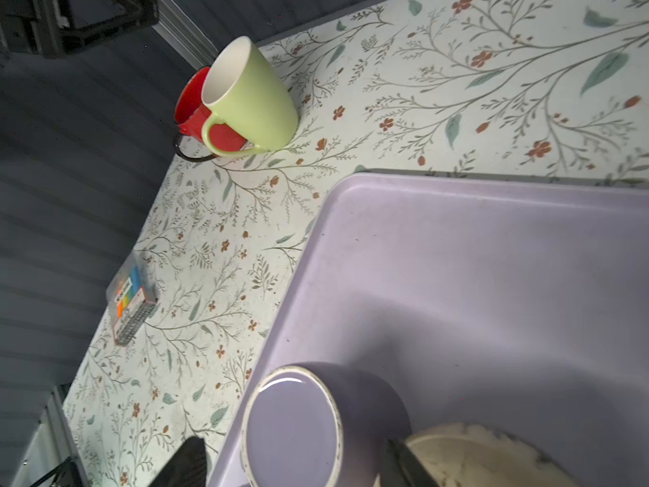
Query: In top-left-origin pixel coordinates, is the y of the purple mug located at <294, 452> minus the y of the light green mug located at <249, 101> positive or negative?
Result: positive
Query: If the purple mug located at <294, 452> had been mistakenly moved to exactly where the tan mug located at <494, 486> is, which way would it need to go back in the image, left or right?
Result: left
Query: Would the lens need a shorter focus distance for the tan mug located at <494, 486> than for the purple mug located at <294, 452>?
Result: yes
Query: The tan mug located at <494, 486> would end up on which side, left or right, if the picture were turned through 180°?
Result: left
Query: If this image loads line by line from the bottom up, which of the light green mug located at <249, 101> or the tan mug located at <494, 486> appears on screen first?
Result: the tan mug
